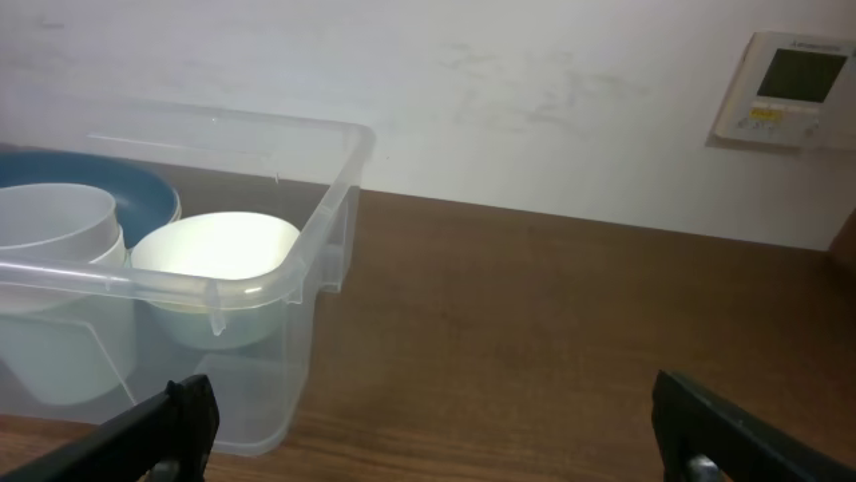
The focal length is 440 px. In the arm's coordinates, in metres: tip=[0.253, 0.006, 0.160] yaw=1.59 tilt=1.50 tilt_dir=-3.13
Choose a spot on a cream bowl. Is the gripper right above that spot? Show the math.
Cream bowl: pixel (216, 261)
Going straight down, the gripper lands: below the image
Offset right in the image ≈ -0.155 m
Offset up in the image ≈ 0.228 m
Image right, in the arm's axes = (cos(yaw), sin(yaw)) = (cos(1.59), sin(1.59)) = (-0.019, 1.000)
Image up, in the arm's axes = (-sin(yaw), cos(yaw)) = (-1.000, -0.019)
Move = offset right × image right + offset up × image up = -0.155 × (-0.019, 1.000) + 0.228 × (-1.000, -0.019) = (-0.225, -0.159) m
Goal = tip + move = (0.253, 0.006) + (-0.225, -0.159) = (0.028, -0.153) m
Length of the move = √((-0.225)² + (-0.159)²) = 0.276 m
Lined up (within 0.02 m)? 0.276 ≥ 0.02, so no
